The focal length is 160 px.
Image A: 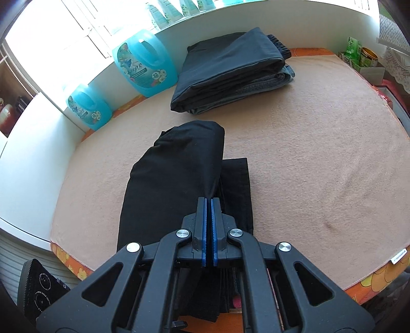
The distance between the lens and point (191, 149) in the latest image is six inches.
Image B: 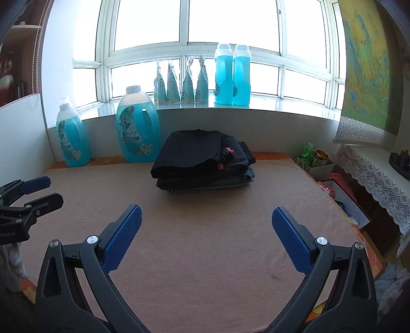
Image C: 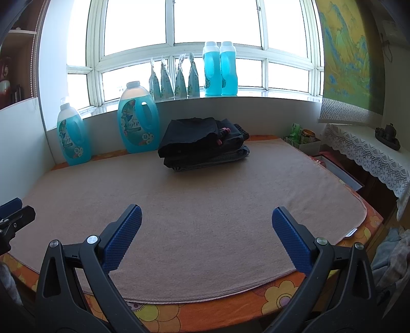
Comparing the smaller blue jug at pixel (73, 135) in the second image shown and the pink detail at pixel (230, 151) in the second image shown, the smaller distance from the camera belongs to the pink detail.
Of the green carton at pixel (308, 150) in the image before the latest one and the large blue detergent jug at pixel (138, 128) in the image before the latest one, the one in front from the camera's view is the large blue detergent jug.
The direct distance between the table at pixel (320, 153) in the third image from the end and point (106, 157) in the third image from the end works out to twenty inches.
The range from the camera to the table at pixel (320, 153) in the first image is seven inches.
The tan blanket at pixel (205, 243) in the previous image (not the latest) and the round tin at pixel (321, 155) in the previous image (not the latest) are twenty-four inches apart.
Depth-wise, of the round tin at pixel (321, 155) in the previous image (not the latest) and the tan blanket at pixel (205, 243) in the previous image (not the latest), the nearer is the tan blanket.
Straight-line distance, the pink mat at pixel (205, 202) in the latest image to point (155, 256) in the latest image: six inches.
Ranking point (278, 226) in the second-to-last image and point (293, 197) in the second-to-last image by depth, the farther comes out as point (293, 197) in the second-to-last image.
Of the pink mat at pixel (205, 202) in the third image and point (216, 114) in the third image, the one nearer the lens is the pink mat at pixel (205, 202) in the third image.
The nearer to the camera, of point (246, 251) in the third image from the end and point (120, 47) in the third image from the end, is point (246, 251) in the third image from the end.
